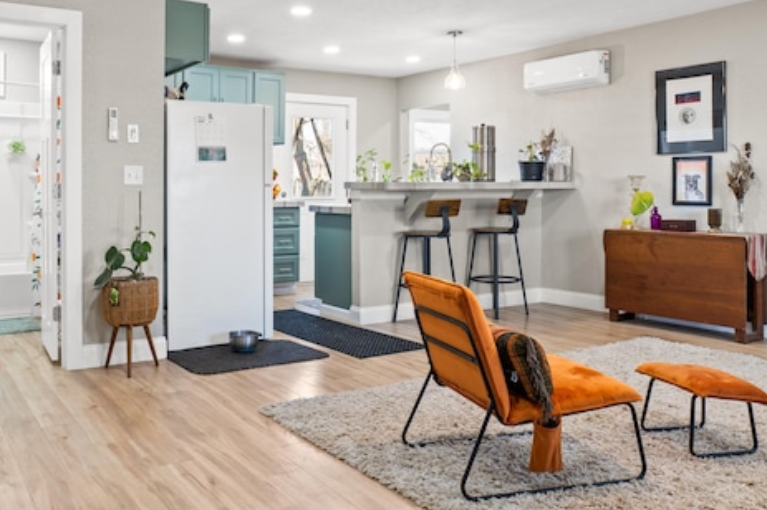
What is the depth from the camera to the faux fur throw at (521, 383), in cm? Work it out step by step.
Edge pixels: (515, 331), (540, 424)
Real span across the line of sight ≈ 33.1 cm
Span in the image = √((540 - 515)² + (424 - 331)²) = 96 px
Focal length ≈ 720 px
Distance from the camera = focal length × real span / span in the image = 720 × 33.1 / 96 = 248.2 cm
